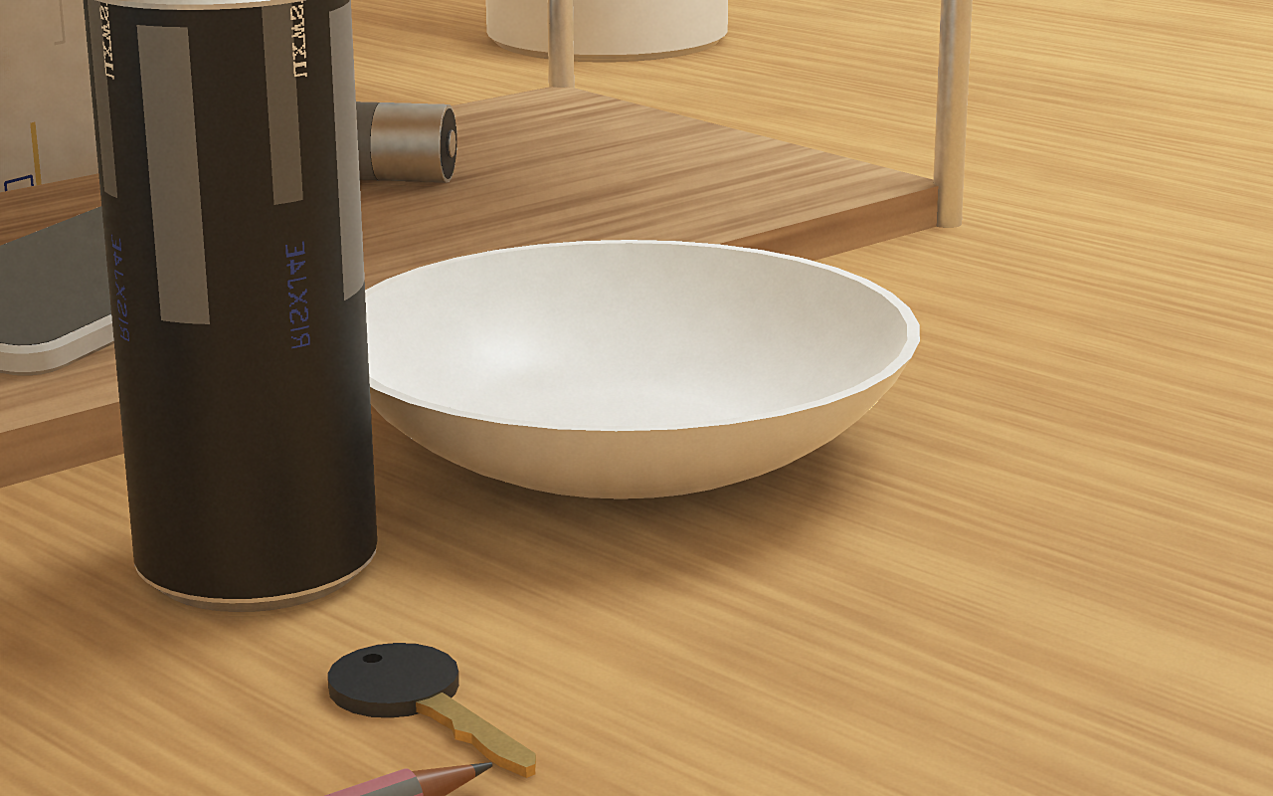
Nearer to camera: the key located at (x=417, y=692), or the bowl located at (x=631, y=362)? The key.
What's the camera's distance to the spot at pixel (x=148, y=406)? 0.463 m.
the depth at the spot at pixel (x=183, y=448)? 0.462 m.
